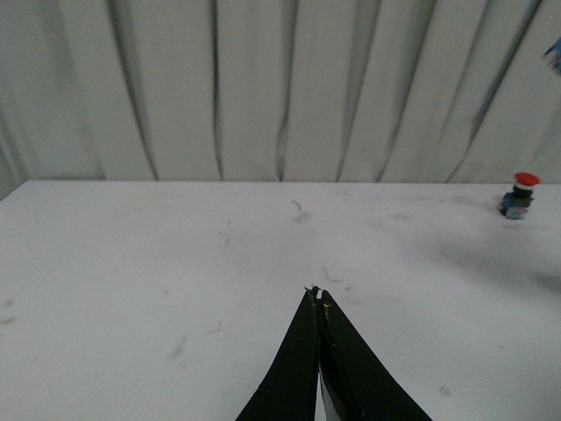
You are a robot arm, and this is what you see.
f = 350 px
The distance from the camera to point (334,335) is 7.8 cm.
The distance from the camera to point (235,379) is 34.0 cm.
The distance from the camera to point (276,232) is 55.2 cm.
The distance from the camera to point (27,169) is 64.1 cm.
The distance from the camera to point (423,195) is 67.1 cm.
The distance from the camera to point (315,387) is 6.5 cm.
